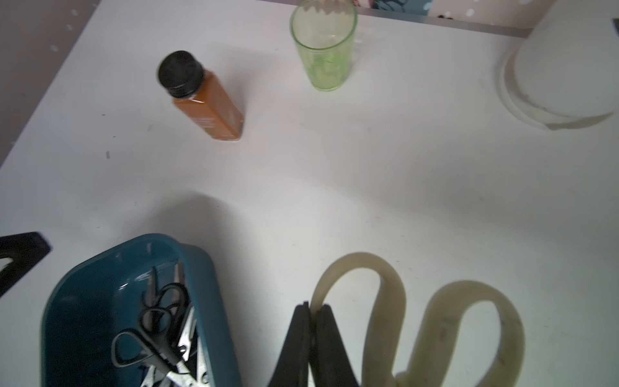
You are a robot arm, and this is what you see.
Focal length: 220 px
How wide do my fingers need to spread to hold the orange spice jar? I'd estimate 51 millimetres.
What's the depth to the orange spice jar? It's 223 millimetres away.
